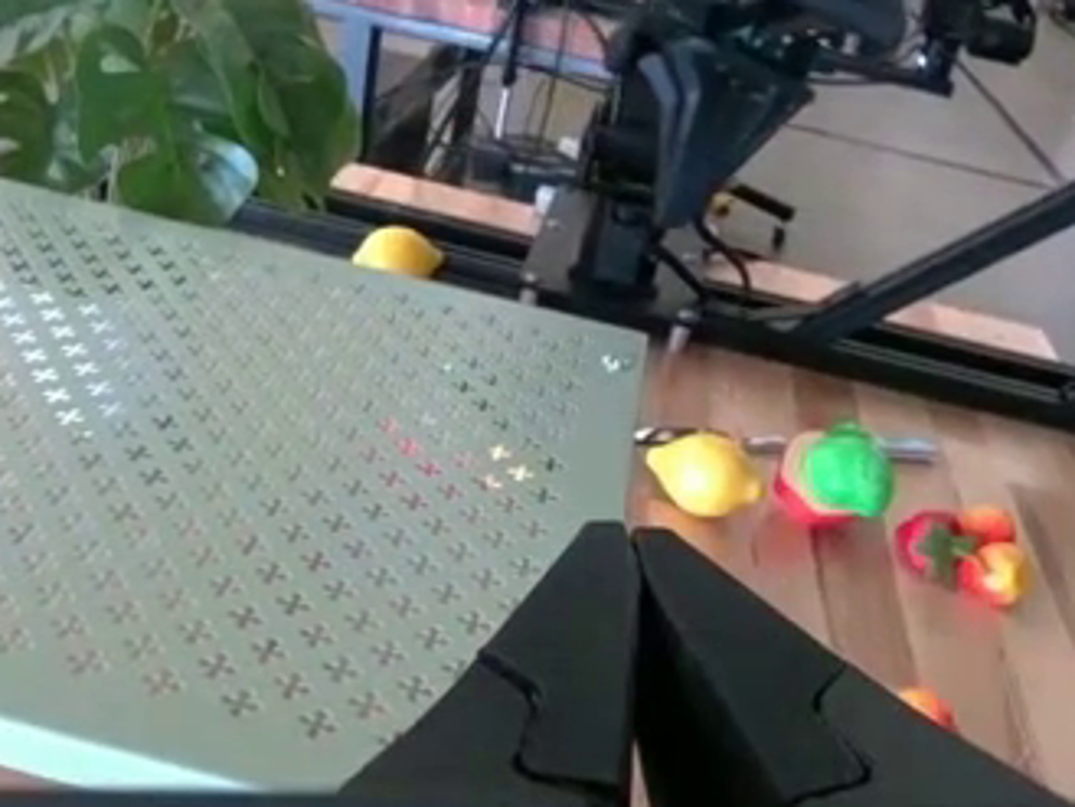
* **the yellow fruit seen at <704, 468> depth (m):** 0.546
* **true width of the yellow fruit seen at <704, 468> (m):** 0.046
